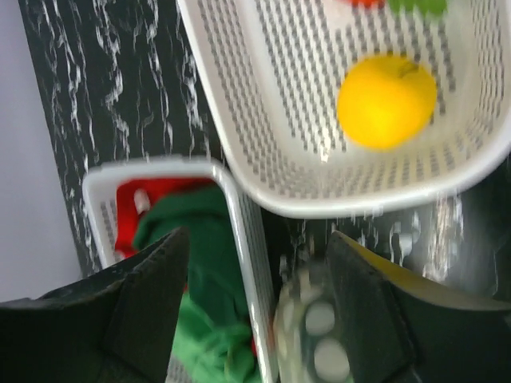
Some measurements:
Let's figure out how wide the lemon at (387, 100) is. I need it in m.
Around 0.077m
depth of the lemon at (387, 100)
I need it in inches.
Around 9.4in
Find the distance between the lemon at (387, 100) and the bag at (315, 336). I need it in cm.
Around 20.8cm
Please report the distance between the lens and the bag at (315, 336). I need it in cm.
Around 27.8cm
